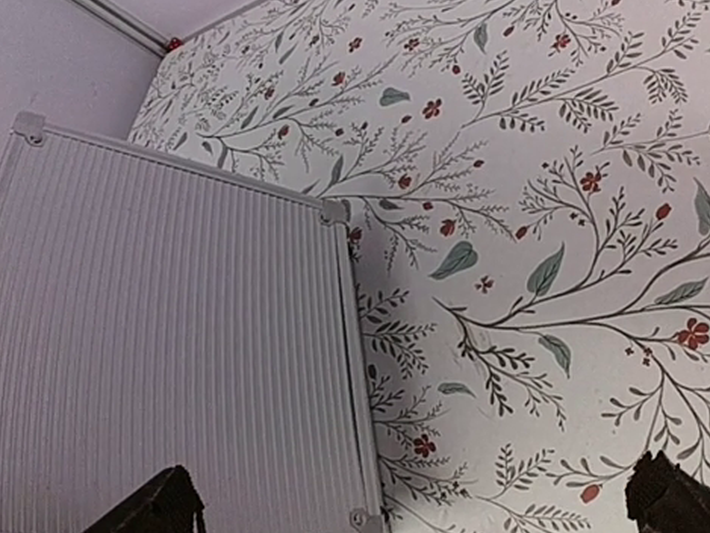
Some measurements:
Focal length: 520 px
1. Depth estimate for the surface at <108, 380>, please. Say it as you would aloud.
twenty-two centimetres
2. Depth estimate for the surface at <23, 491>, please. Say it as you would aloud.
eighteen centimetres
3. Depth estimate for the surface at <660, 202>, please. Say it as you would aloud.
twenty-four centimetres
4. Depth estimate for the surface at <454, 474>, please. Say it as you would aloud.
twenty-seven centimetres
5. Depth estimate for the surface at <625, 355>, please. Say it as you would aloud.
twenty-three centimetres
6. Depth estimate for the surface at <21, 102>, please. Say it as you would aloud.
seventy centimetres
